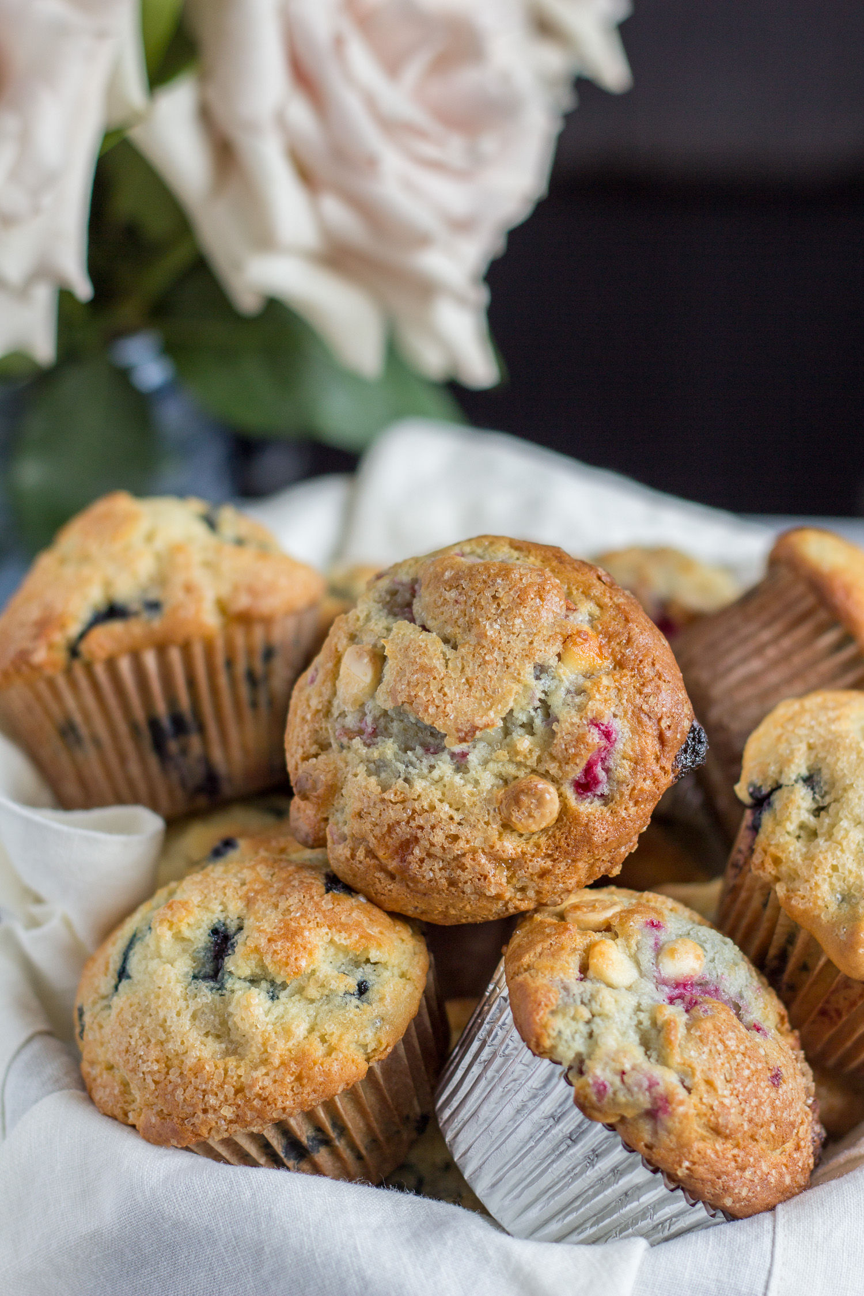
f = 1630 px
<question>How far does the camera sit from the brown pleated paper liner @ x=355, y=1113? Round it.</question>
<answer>Roughly 28 centimetres.</answer>
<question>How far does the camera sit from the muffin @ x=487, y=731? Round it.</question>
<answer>Roughly 27 centimetres.</answer>
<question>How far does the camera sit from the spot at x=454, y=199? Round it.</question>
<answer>Roughly 41 centimetres.</answer>
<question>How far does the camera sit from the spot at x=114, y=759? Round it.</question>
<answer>Roughly 34 centimetres.</answer>
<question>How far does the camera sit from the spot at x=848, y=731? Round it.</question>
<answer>Roughly 29 centimetres.</answer>
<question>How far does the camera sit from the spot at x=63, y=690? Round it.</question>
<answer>Roughly 33 centimetres.</answer>
